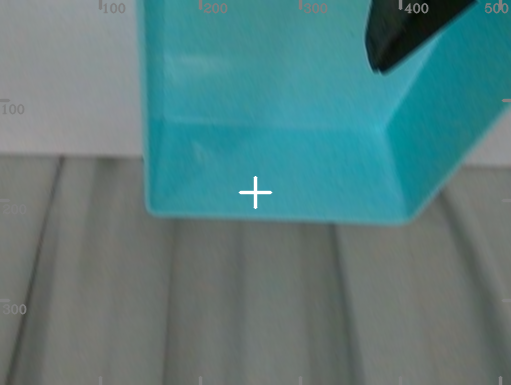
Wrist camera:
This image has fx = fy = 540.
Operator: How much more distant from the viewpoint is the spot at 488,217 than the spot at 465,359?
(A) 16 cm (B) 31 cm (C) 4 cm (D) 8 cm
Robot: D
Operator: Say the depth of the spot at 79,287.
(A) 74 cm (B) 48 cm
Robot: B
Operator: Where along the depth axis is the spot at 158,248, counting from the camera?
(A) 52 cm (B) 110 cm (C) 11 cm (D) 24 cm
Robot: A
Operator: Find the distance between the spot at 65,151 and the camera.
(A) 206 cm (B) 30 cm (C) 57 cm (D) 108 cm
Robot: C
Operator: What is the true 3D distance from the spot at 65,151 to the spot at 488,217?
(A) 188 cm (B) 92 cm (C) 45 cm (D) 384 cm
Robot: C
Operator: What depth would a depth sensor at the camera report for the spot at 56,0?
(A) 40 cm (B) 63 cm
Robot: A
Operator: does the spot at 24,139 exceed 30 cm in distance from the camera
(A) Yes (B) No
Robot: A
